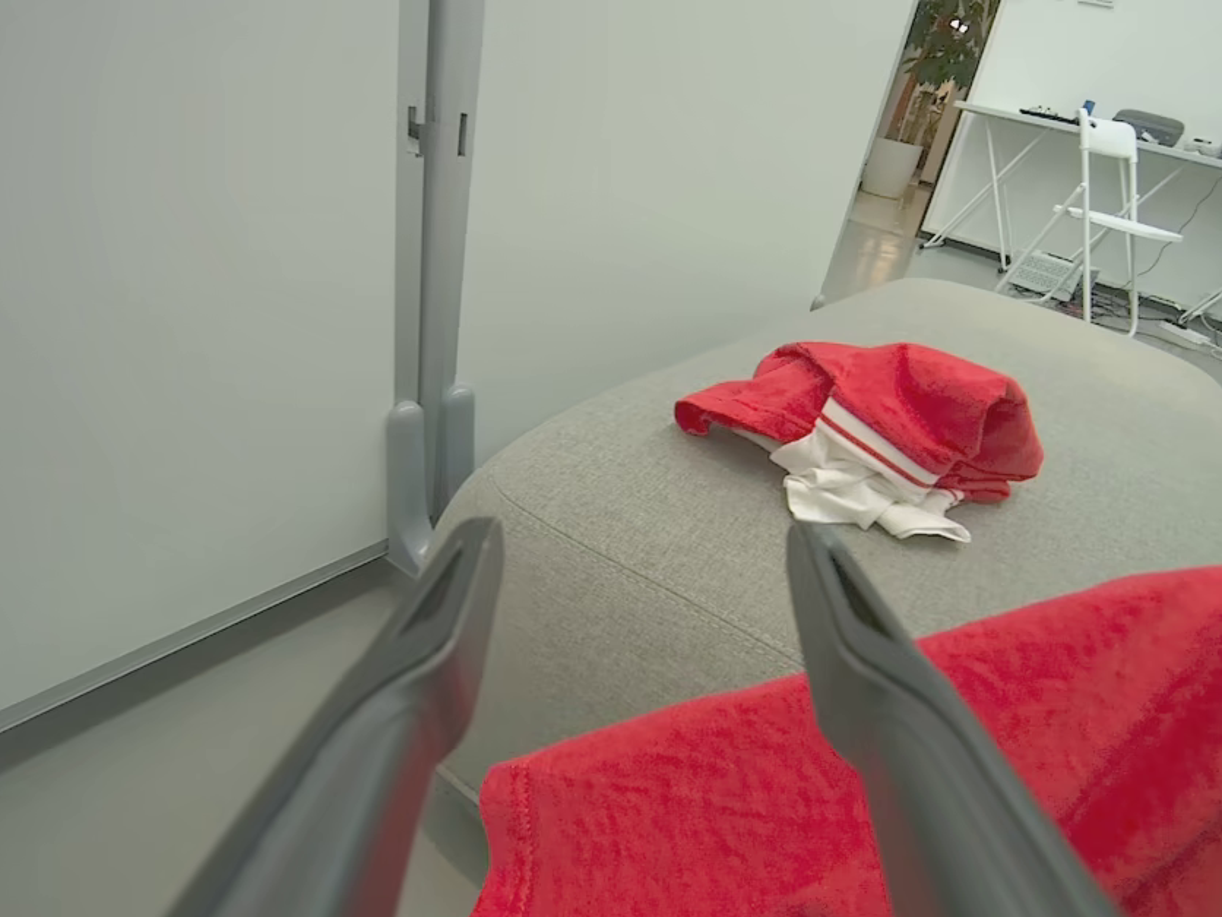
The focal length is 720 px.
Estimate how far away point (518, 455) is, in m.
0.468
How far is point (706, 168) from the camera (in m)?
0.935
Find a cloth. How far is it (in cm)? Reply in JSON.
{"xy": [898, 421], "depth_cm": 38.6}
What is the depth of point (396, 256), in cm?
62.4
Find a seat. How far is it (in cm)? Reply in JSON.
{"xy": [1107, 136], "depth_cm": 265.9}
